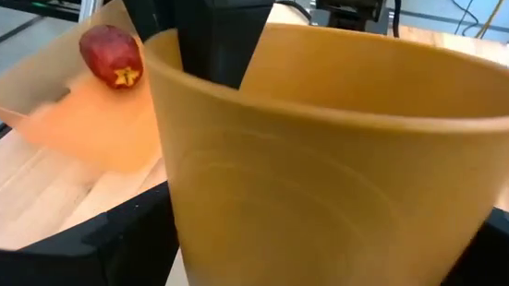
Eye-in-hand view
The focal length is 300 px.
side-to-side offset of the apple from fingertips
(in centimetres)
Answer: 21.1 centimeters left
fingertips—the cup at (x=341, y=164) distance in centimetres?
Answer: About 6.6 centimeters
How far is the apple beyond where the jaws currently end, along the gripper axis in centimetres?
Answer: About 29.3 centimeters
